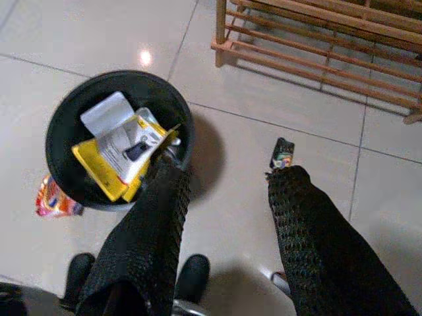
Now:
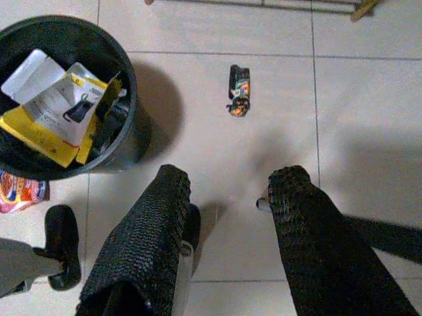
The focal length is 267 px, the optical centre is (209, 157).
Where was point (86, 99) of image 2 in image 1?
[144, 141]
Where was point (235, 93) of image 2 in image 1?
[276, 163]
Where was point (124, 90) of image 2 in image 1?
[178, 139]
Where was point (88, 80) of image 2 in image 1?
[151, 125]
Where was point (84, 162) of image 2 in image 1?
[128, 201]
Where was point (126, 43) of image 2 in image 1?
[190, 95]
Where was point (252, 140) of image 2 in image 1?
hidden
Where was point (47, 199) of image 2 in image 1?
[80, 214]
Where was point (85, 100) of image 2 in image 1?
[144, 142]
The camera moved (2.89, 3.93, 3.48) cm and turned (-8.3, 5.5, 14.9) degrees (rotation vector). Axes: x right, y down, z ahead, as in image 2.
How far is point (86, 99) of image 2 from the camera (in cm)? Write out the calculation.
Match in image 1: (144, 141)
Lens distortion: small
Without the rotation = (144, 141) rotated by (8.3, -5.5, -14.9) degrees = (108, 123)
Shift in y = 123 − 99 = 24 px
Pixels from centre = 123 − 157 = -34 px
Depth = (focal length × move down − pixels from centre × move ahead) / shift = (267 × 3.93 − (-34) × 3.48) / 24 = (1049.31 − (-118.32)) / 24 = 1167.63 / 24 = 48.7 cm
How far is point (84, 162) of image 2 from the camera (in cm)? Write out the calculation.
Match in image 1: (128, 201)
Lens distortion: small
Without the rotation = (128, 201) rotated by (8.3, -5.5, -14.9) degrees = (111, 186)
Shift in x = 111 − 84 = 27 px
Pixels from centre = 111 − 209 = -98 px
Depth = (focal length × move right − pixels from centre × move ahead) / shift = (267 × 2.89 − (-98) × 3.48) / 27 = (771.63 − (-341.04)) / 27 = 1112.67 / 27 = 41.2 cm
